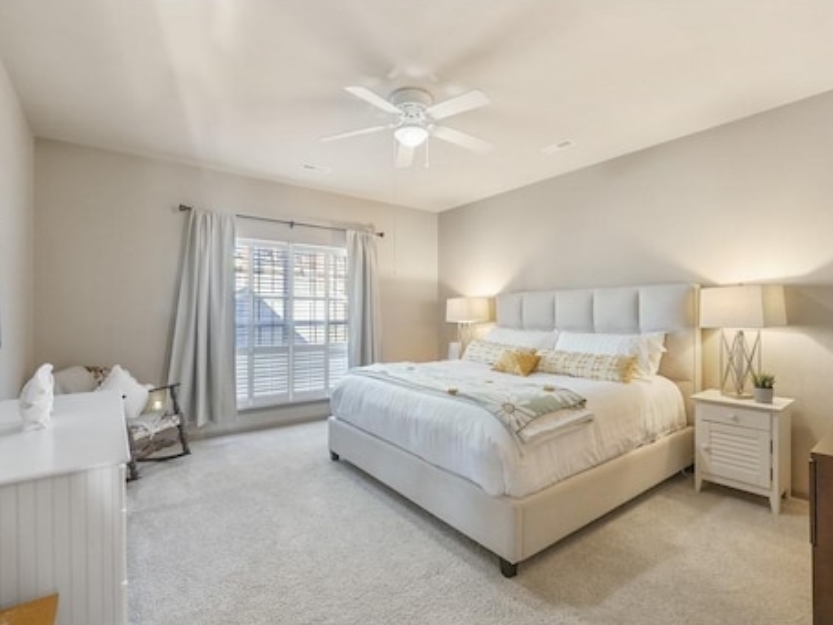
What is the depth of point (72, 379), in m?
3.395
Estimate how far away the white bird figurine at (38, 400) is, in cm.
163.6
